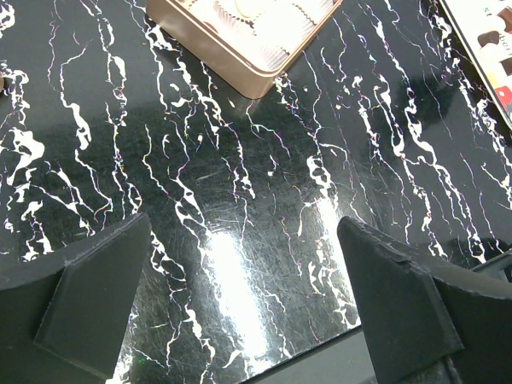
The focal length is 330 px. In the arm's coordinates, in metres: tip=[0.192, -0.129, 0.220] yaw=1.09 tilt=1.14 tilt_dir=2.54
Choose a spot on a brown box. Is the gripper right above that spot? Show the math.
Brown box: at (199, 38)
Going straight down, the gripper lands at: (195, 250)
Gap right in the picture ≈ -0.012 m
Gap up in the picture ≈ 0.228 m
Picture right, in the arm's axes = (cos(yaw), sin(yaw)) = (cos(1.09), sin(1.09)) = (0.462, 0.887)
Picture up, in the arm's axes = (-sin(yaw), cos(yaw)) = (-0.887, 0.462)
Move = gap right × picture right + gap up × picture up = -0.012 × (0.462, 0.887) + 0.228 × (-0.887, 0.462) = (-0.208, 0.095) m
Goal = tip + move = (0.192, -0.129) + (-0.208, 0.095) = (-0.016, -0.034) m
Distance to move = √((-0.208)² + 0.095²) = 0.229 m
Lined up (within 0.02 m)? 0.229 ≥ 0.02, so no
